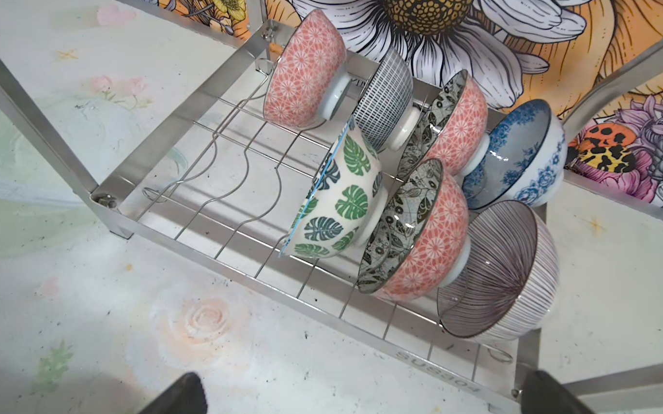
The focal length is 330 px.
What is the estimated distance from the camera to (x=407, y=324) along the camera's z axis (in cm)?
30.5

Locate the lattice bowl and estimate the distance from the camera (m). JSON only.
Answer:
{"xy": [384, 103], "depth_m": 0.287}

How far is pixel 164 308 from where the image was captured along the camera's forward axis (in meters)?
0.30

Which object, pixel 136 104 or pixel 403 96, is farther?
pixel 136 104

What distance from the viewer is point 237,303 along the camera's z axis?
0.31 m

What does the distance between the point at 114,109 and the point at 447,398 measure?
465 mm

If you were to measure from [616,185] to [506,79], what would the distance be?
0.23 meters

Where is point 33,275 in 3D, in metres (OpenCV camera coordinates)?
(-0.256, 0.055, 0.311)

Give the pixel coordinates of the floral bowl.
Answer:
(527,149)

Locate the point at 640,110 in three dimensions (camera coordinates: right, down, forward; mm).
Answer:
(367, -107, 348)

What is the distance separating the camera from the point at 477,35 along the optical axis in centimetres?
36.8

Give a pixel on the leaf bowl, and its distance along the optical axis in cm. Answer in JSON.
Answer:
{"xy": [345, 203], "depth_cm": 22.4}

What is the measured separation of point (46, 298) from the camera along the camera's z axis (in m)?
0.30

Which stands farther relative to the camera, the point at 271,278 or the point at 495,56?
the point at 495,56

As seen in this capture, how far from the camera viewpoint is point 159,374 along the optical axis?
27.7 centimetres

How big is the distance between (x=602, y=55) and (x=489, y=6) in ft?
0.44

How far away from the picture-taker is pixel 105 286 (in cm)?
30.9

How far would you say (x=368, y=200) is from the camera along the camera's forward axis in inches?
9.21

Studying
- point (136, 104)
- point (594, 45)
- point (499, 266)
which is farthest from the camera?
point (136, 104)

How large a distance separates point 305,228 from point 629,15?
373mm
